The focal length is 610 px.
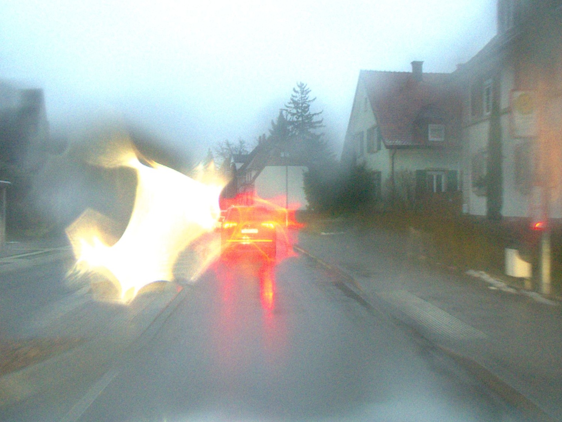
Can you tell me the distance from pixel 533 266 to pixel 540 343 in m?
3.99

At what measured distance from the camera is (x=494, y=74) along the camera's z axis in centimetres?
2270

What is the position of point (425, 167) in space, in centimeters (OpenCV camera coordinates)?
(880, -256, 3695)

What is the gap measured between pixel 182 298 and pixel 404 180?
81.2ft

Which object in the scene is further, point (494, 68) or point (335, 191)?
point (335, 191)

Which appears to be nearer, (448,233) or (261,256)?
(448,233)

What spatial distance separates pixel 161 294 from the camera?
11145mm

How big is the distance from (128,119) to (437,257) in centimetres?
873

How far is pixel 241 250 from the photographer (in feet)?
61.1

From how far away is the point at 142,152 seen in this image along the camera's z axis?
11.8 metres

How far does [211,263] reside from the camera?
719 inches

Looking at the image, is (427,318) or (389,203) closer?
(427,318)

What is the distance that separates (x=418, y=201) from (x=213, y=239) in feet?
62.6

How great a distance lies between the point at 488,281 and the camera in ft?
39.6

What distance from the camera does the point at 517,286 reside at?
36.4 feet

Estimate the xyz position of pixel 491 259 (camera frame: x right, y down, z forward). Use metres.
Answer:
(4.33, 0.95, 12.45)

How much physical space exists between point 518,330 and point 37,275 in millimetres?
5674

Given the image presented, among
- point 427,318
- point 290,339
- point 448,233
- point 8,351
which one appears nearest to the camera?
point 8,351

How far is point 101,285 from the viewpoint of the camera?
11655 millimetres

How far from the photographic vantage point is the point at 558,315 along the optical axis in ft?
27.3

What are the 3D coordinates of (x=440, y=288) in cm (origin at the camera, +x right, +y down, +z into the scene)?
(303, 140, 1153)

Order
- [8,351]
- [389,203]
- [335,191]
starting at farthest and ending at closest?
1. [389,203]
2. [335,191]
3. [8,351]

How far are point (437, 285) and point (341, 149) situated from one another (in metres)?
29.6
